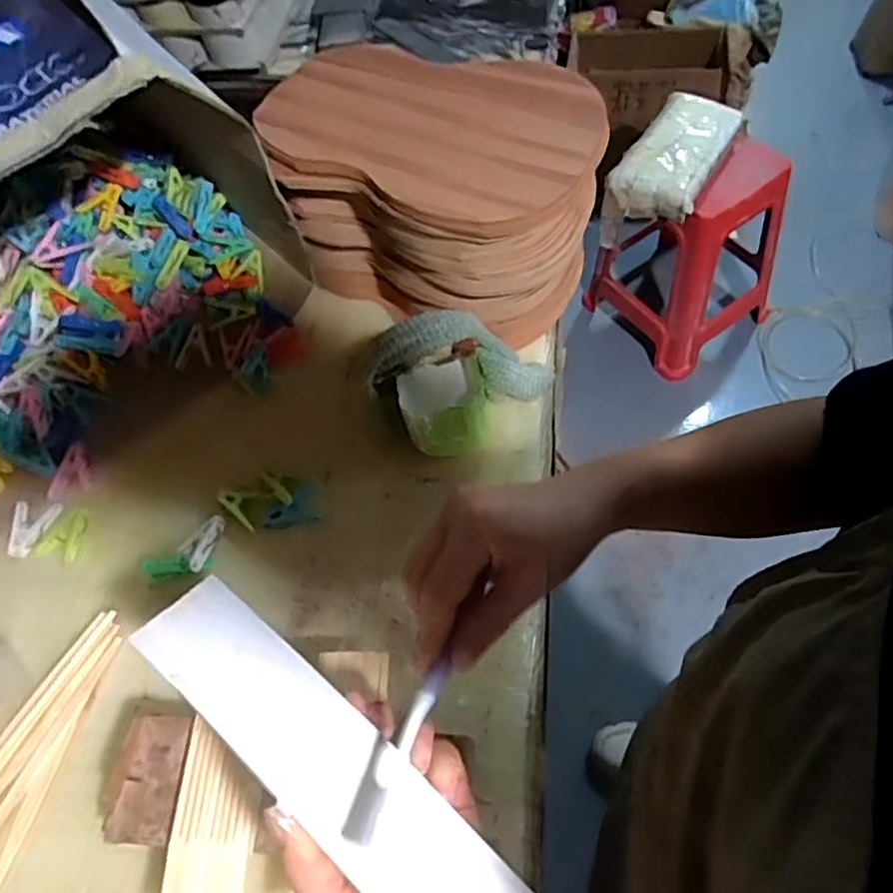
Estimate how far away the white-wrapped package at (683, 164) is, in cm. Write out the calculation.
Edge pixels: (707, 98), (635, 219)
Real size ≈ 28.3 cm
Apparent size = √((707 − 635)² + (219 − 98)²) = 141 px
Focal length ≈ 650 px
Distance = focal length × real size / apparent size = 650 × 28.3 / 141 = 130.5 cm
